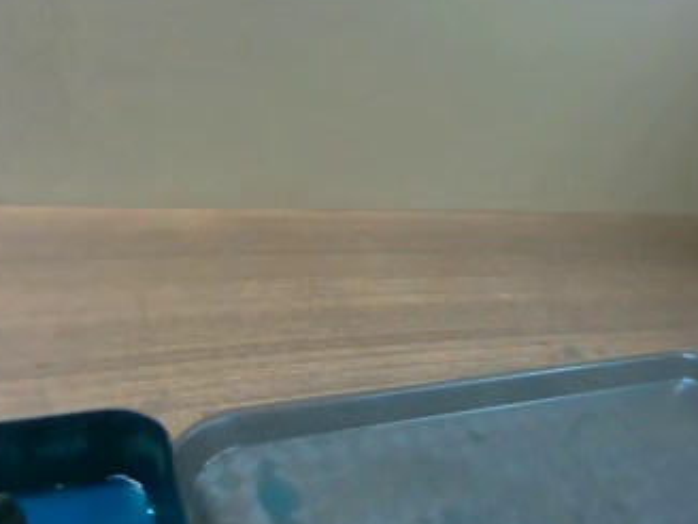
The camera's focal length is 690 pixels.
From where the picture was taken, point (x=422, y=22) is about 604 millimeters away.
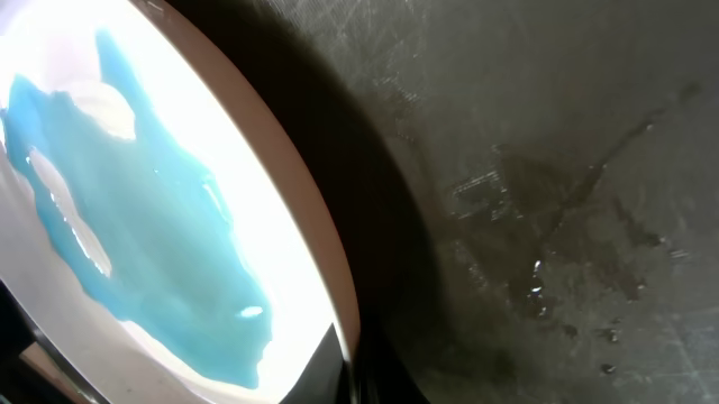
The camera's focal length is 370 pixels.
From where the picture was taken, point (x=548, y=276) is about 68 millimeters away.
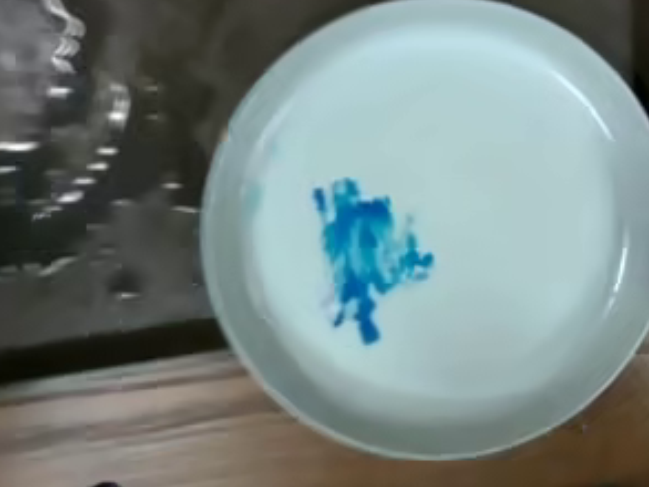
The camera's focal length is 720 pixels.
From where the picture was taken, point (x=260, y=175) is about 300 millimeters away.
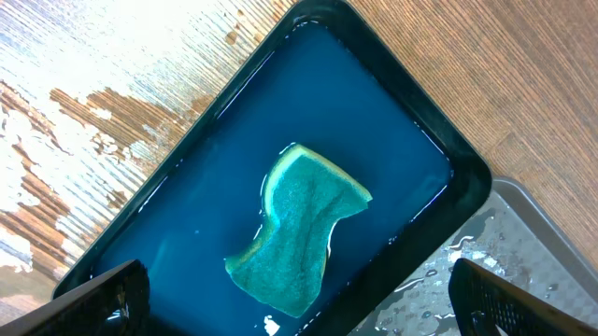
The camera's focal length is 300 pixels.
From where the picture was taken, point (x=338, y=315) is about 260 millimeters away.
